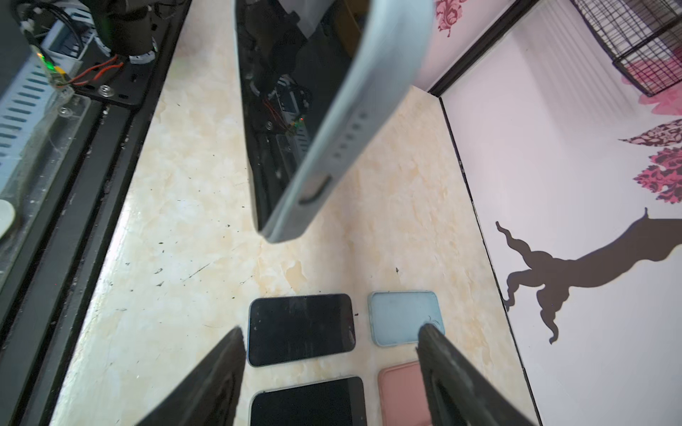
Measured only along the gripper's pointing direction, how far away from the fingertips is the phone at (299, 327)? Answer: ~6.0 in
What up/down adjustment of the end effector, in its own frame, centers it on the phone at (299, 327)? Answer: Down: 7.4 in
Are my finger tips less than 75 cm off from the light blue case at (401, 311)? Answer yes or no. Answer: Yes
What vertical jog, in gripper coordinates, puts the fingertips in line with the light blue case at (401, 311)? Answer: Down: 9.5 in
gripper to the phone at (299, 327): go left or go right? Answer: Left
